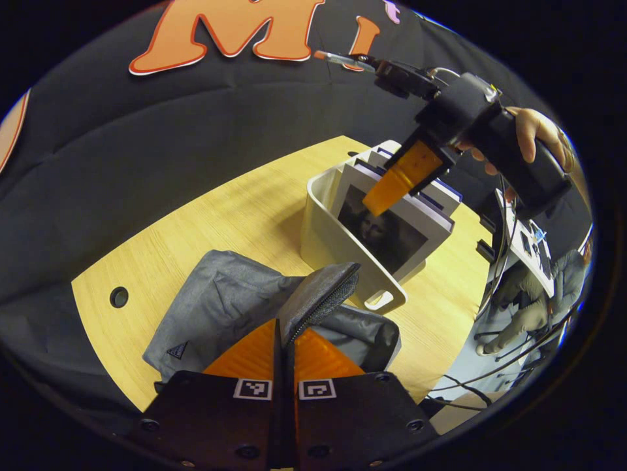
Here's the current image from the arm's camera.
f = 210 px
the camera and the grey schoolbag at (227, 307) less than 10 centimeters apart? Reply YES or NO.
NO.
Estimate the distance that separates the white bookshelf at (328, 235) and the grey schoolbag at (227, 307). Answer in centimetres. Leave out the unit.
22.2
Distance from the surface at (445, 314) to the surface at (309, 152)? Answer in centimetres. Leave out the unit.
72.1
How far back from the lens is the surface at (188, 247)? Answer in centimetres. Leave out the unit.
40.1
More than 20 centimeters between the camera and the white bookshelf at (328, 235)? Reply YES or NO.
YES.
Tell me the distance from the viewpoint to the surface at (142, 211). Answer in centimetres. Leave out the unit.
35.4
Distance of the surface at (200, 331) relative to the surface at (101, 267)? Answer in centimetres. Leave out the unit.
34.7
